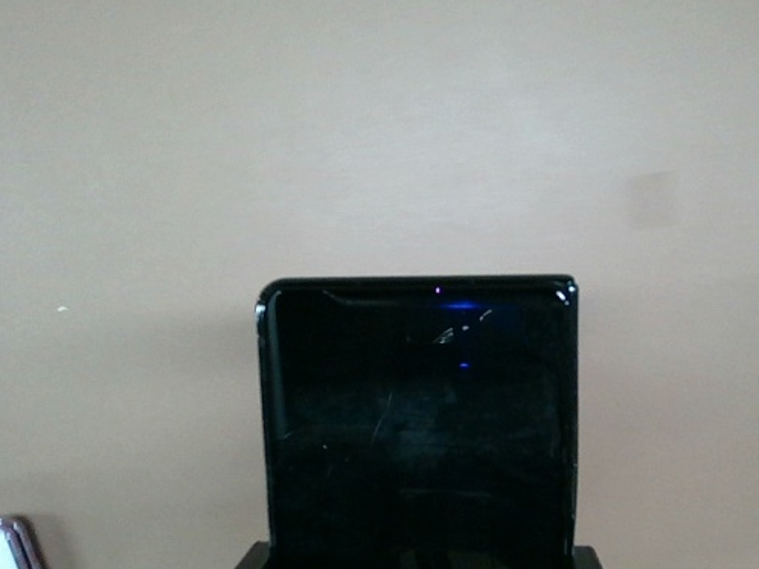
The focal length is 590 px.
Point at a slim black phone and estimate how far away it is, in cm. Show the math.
Position in the image: (419, 397)
Opposite edges: (269, 489), (575, 489)
Span in the image = 575 - 269 = 306 px
Actual span: about 7.0 cm
Depth = focal length * actual span / span in the image = 590 * 7.0 / 306 = 13.5 cm
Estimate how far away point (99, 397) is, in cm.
31.7
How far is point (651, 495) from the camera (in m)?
0.350
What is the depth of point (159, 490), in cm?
32.9
